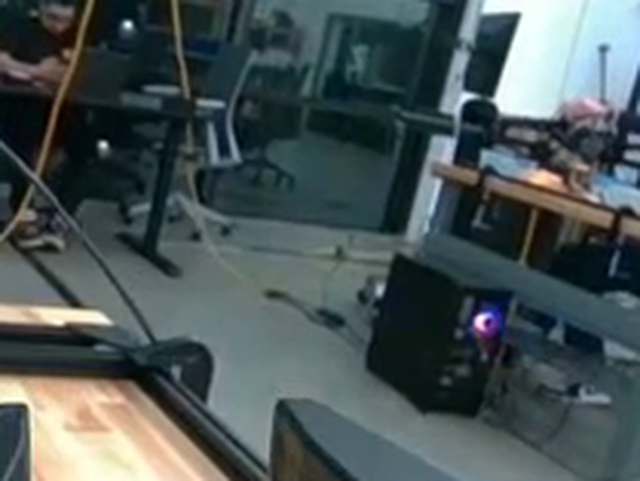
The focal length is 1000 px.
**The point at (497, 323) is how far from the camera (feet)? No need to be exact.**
12

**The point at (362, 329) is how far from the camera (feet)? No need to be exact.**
15

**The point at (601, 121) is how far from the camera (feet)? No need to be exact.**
13

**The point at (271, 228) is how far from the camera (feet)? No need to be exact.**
18

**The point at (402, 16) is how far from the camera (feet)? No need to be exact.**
19

